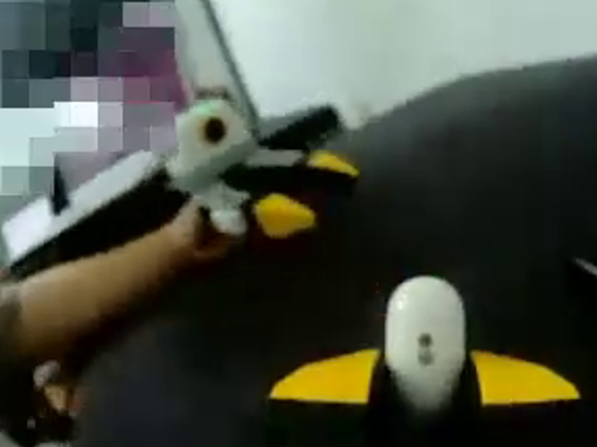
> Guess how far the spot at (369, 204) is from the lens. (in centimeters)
36.9 centimeters.
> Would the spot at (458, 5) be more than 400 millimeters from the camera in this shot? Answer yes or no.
Yes.
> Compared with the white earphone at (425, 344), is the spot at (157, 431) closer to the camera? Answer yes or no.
No.
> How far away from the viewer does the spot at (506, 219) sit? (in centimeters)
23.0 centimeters.
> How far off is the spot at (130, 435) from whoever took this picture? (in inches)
8.8 inches.
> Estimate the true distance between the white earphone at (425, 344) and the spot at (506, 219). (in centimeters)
15.7 centimeters.
